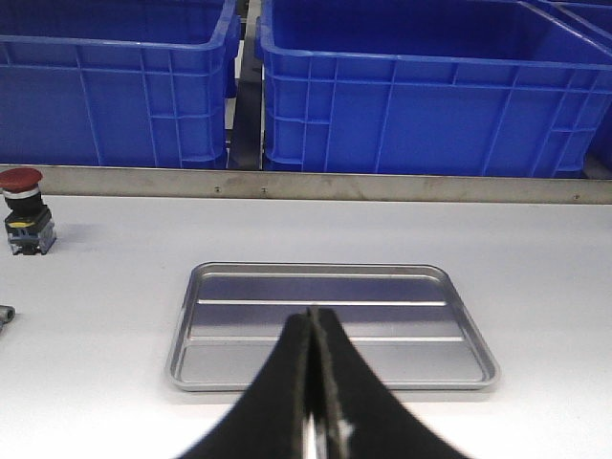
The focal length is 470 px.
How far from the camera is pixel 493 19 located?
79.1 cm

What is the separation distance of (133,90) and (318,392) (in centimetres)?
48.8

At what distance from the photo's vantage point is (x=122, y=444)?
28.3 centimetres

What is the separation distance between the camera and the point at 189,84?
1.662 ft

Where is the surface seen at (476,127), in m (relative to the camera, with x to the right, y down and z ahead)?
(0.205, -0.107, 0.559)

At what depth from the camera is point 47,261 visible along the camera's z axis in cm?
44.2

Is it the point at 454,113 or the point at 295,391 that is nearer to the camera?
the point at 295,391

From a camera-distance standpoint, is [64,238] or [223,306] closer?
[223,306]

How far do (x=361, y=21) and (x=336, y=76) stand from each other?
321mm

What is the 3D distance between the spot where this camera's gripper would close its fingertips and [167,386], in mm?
242

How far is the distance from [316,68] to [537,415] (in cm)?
37.3

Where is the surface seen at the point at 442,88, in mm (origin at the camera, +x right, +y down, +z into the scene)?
(154, -144, 525)

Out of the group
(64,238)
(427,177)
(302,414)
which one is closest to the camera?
(302,414)

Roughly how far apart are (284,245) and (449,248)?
177mm

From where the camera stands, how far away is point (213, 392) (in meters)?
0.319

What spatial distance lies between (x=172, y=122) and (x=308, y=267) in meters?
0.234

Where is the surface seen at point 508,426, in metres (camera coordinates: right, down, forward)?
(0.133, 0.135, 0.309)

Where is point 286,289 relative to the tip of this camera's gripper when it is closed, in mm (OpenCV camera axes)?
(-18, 31, 304)

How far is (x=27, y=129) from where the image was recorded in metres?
0.531

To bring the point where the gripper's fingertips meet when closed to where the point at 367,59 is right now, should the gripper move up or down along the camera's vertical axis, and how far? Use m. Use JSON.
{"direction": "up", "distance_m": 0.200}

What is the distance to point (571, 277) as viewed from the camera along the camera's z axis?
1.537 feet

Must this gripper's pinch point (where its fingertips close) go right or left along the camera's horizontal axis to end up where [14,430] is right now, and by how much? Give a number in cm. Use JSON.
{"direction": "left", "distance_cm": 17.7}

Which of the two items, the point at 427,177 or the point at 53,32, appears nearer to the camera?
the point at 427,177

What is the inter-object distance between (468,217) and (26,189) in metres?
0.468

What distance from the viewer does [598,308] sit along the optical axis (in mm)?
427

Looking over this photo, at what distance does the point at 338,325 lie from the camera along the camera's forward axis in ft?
0.337

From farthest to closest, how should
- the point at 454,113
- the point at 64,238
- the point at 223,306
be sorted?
the point at 454,113 > the point at 64,238 > the point at 223,306
